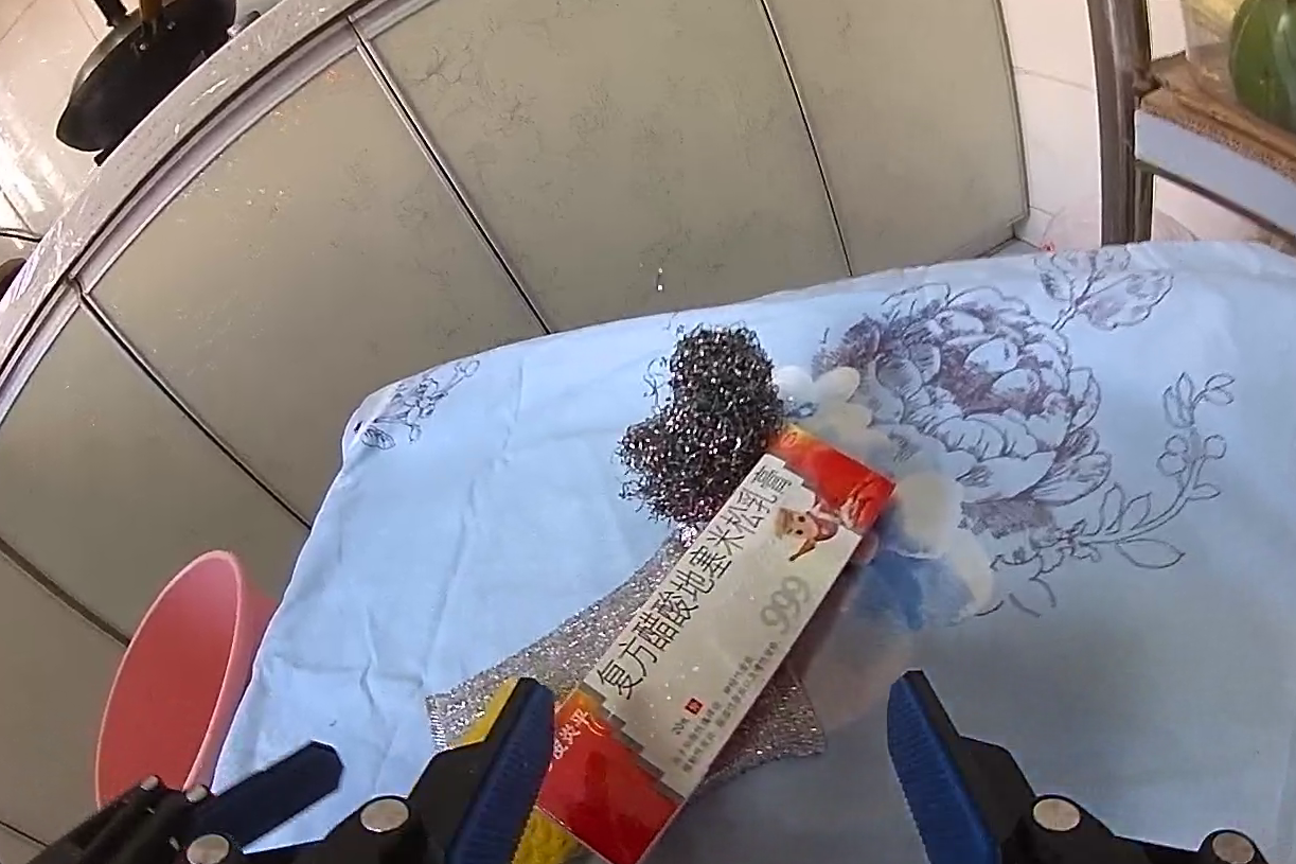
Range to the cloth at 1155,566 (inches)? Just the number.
6.6

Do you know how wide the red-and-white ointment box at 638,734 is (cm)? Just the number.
3.8

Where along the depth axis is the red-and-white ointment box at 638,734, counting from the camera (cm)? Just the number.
15.5

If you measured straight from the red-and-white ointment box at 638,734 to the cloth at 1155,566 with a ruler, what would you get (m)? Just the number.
0.159

